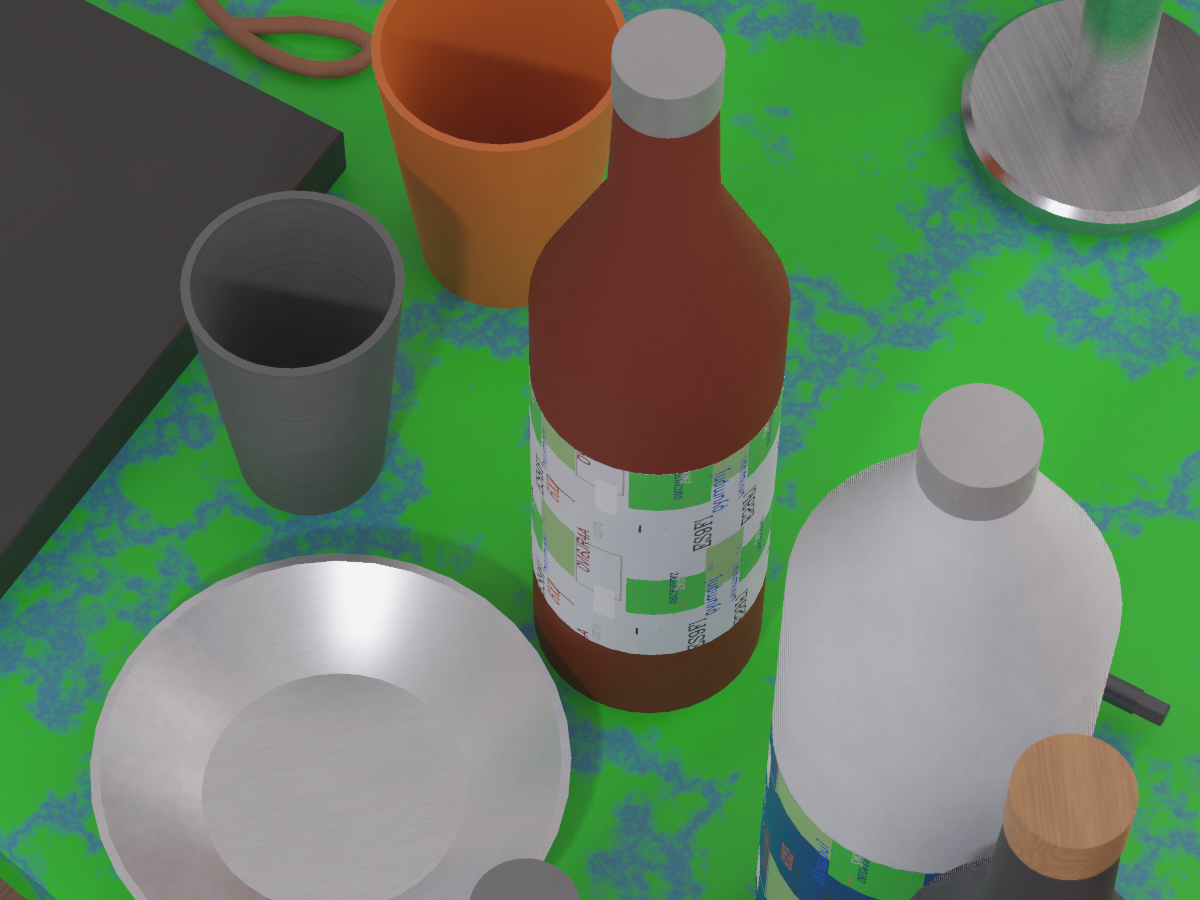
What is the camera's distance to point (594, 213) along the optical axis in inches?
41.10

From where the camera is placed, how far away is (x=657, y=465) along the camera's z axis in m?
1.088

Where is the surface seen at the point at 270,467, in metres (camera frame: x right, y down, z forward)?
(-0.108, 0.006, 1.230)

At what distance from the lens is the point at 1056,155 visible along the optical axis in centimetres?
132.2

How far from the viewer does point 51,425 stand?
125.0cm

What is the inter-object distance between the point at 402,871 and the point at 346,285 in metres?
0.194

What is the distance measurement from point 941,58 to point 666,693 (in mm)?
288

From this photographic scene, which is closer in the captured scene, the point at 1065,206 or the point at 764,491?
the point at 764,491

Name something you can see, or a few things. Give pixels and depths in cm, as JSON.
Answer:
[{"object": "bottle", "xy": [929, 655], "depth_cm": 94.3}]

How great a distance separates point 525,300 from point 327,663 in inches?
6.19

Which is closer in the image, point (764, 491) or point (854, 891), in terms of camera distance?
point (854, 891)

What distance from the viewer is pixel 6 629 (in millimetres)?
1235

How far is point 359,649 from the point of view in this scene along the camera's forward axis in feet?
4.012

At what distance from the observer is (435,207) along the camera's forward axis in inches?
49.30

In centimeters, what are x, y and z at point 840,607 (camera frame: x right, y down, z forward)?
(6.1, 4.0, 95.5)

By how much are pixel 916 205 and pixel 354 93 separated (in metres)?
0.207

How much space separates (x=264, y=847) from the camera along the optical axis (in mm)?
1190

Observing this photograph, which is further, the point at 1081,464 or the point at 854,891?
the point at 1081,464
